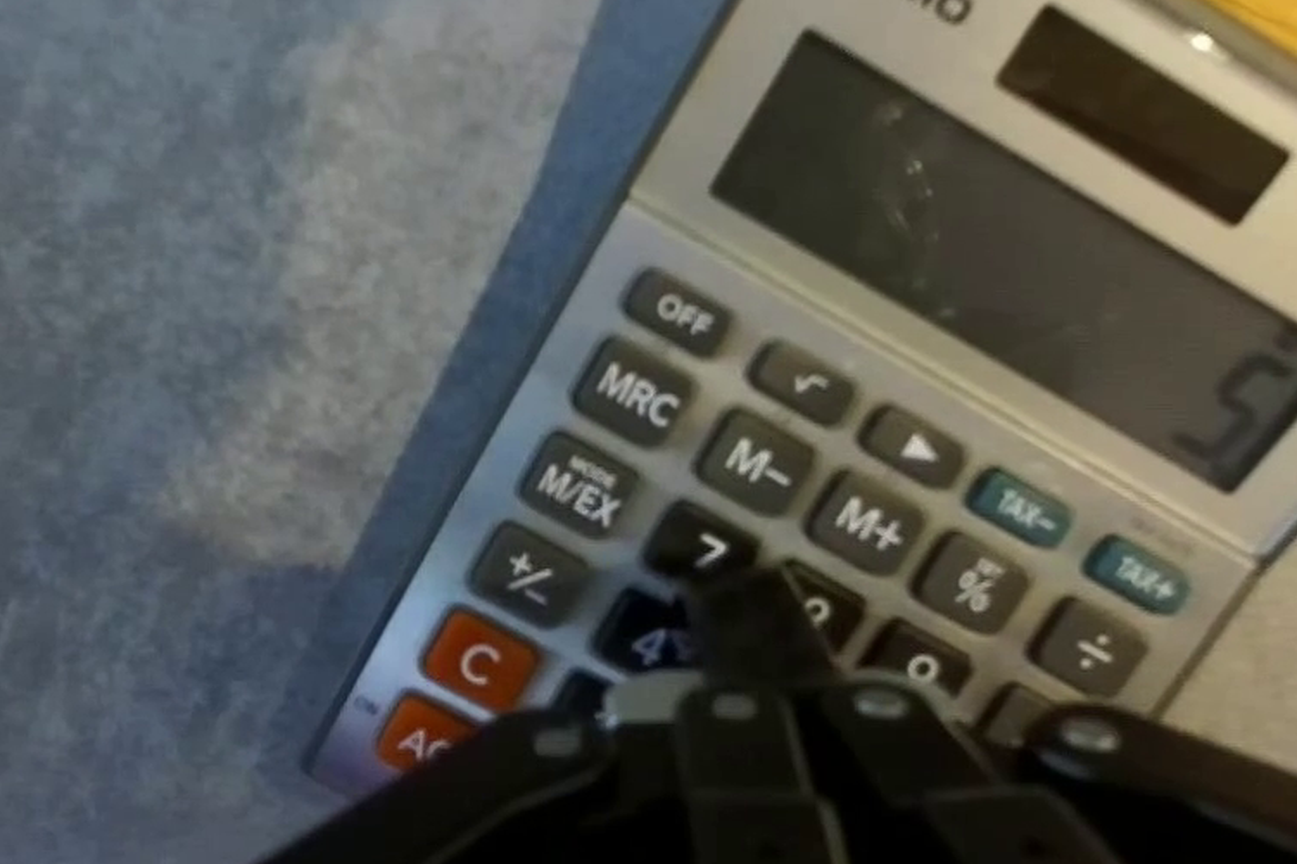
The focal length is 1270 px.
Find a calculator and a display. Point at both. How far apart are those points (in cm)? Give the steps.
Calculator: at (1028, 292), depth ≈ 16.6 cm
Display: at (860, 171), depth ≈ 16.2 cm
Offset across the image ≈ 2.7 cm
Depth offset = 16.6 - 16.2 = 0.4 cm
Distance = √(offset across the image² + depth offset²) = √(2.7² + 0.4²) = 2.7 cm
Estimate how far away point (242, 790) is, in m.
0.194
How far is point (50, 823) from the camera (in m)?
0.194
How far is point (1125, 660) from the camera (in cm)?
17.6
